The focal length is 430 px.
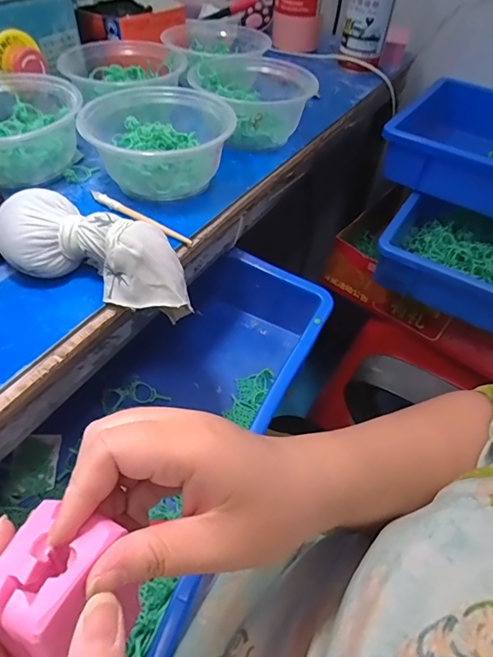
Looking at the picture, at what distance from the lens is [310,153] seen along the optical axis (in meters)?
0.500

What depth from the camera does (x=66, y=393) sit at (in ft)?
1.013

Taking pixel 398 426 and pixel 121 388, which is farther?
pixel 121 388

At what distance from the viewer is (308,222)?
108.2cm

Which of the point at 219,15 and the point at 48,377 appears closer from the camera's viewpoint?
the point at 48,377

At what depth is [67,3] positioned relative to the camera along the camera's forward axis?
0.455 metres

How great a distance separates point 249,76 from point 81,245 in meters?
0.372

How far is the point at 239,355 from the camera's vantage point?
45.9cm

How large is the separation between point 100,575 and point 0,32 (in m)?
0.492

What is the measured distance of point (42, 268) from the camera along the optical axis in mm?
303

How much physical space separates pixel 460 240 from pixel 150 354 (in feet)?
1.686

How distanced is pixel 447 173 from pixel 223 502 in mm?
573

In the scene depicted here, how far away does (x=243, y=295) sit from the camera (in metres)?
0.475

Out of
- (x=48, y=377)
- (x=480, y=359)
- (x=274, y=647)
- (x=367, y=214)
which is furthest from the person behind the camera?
(x=367, y=214)

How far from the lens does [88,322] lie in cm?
29.9

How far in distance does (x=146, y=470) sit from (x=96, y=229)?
193mm

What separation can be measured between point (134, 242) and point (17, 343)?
0.102m

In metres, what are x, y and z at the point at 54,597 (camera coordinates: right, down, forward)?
(-0.067, 0.093, 0.148)

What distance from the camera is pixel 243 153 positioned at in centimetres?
46.0

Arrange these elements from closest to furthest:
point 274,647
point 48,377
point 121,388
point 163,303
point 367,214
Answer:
point 274,647, point 48,377, point 163,303, point 121,388, point 367,214

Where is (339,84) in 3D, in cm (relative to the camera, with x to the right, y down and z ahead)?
(13.4, -35.2, 61.4)

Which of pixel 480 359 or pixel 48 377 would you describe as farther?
pixel 480 359

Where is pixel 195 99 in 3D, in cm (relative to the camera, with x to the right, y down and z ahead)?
(-5.0, -22.3, 41.4)
